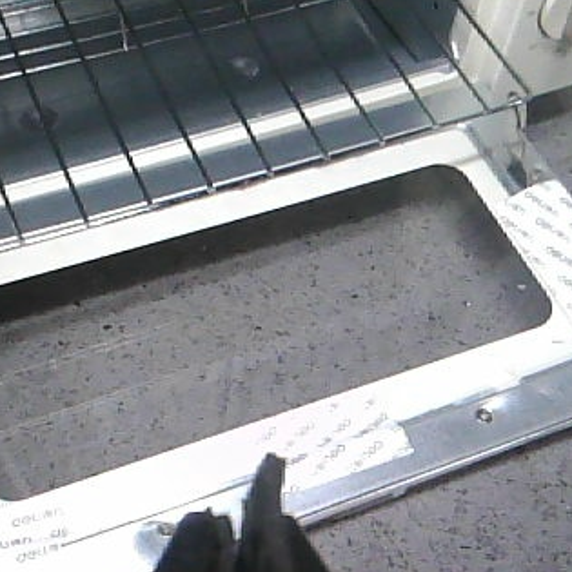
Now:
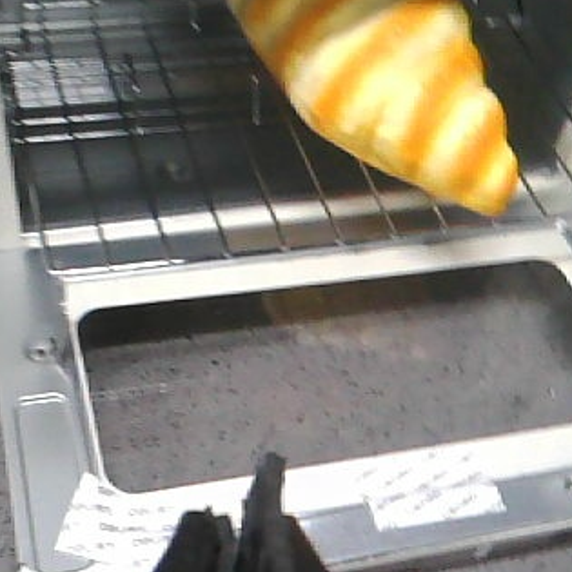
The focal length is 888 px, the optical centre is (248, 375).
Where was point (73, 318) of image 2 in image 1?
out of view
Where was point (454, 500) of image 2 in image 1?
[359, 451]
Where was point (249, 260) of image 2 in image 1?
[115, 219]
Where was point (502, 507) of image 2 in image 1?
[409, 450]
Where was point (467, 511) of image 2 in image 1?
[373, 461]
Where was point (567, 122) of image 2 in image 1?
[455, 8]
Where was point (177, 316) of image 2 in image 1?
[60, 282]
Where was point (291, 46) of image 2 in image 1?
out of view
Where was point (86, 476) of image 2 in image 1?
out of view
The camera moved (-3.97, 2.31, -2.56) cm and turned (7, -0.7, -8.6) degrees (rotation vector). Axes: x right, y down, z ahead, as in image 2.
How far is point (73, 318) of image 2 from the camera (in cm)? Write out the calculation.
In image 1: out of view, so can't triangulate
Depth ~ 35.6 cm
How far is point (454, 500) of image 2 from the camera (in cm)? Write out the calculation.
In image 1: (359, 451)
Lens distortion: small
Corrected for the turn = (359, 451) rotated by (-7, 0.7, 8.6) degrees = (351, 579)
Parallax in x = 351 - 454 = -103 px
Pixels from centre = 351 - 248 = 103 px
Depth = (focal length * move right - pixels from centre * move ahead) / parallax = (888 * (-3.97) - 103 * (-2.56)) / (-103) = (-3525.36 - (-263.68)) / (-103) = -3261.68 / (-103) = 31.7 cm
